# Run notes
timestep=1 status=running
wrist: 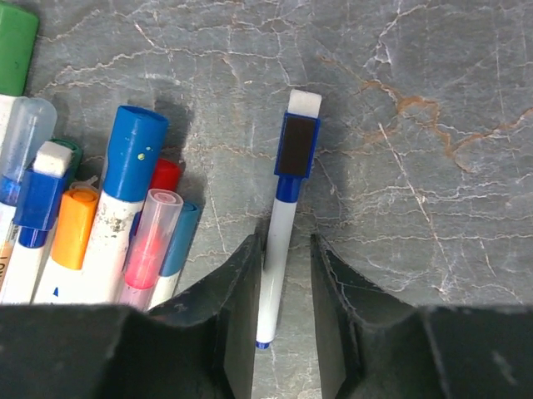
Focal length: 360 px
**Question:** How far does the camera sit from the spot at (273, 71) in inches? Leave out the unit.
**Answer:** 5.2

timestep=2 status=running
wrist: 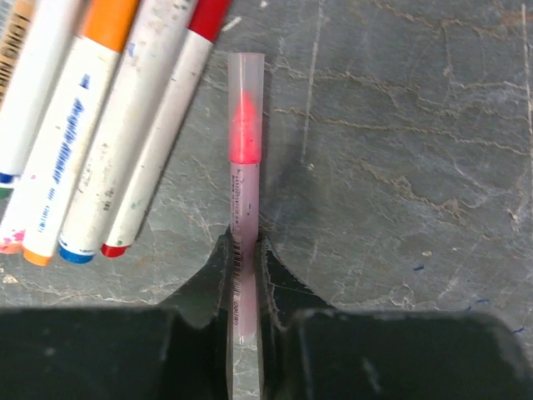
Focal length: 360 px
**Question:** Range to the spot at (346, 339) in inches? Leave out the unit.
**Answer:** 1.3

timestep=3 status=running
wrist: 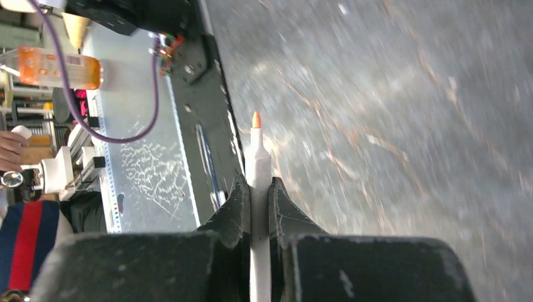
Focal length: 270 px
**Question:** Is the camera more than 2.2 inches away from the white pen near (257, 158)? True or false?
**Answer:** true

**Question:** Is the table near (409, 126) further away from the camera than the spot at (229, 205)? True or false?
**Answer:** true

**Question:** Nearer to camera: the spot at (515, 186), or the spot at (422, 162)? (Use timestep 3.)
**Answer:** spot at (515, 186)

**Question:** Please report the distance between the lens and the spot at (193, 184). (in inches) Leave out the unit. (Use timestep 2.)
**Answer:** 5.7

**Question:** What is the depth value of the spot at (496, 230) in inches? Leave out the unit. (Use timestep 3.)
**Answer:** 6.4

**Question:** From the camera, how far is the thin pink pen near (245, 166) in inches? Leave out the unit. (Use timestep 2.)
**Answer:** 5.2

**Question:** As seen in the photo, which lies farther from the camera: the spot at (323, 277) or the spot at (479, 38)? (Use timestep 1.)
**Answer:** spot at (479, 38)

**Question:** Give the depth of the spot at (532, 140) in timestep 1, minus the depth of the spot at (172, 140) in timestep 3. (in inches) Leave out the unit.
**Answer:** -11.8

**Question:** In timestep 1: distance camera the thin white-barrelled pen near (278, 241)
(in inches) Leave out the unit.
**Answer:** 5.7

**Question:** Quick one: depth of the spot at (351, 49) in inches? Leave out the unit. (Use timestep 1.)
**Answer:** 5.1

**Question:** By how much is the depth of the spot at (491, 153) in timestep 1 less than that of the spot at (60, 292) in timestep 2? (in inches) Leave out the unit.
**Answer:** 0.9

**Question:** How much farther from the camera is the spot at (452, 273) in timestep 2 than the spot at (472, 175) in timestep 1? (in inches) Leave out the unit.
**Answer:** 0.8

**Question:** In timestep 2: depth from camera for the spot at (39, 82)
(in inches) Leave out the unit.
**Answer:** 4.6

